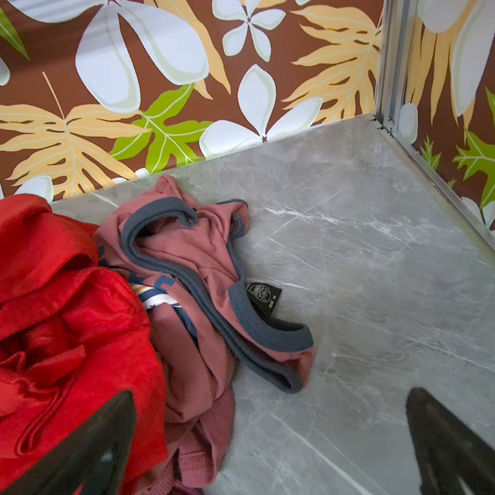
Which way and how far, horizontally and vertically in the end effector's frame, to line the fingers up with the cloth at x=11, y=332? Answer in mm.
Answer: left: 155 mm, then down: 33 mm
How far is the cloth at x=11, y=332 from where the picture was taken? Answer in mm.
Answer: 170 mm
